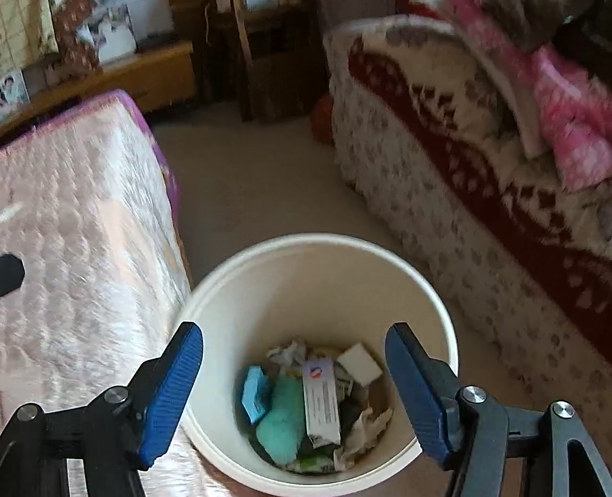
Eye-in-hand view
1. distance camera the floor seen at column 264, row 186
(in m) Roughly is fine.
1.08 metres
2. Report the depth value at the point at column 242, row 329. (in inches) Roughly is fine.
16 inches
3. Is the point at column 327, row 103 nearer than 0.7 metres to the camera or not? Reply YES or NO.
NO
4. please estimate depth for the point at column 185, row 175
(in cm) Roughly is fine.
116 centimetres
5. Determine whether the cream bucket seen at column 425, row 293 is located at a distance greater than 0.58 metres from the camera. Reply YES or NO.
NO
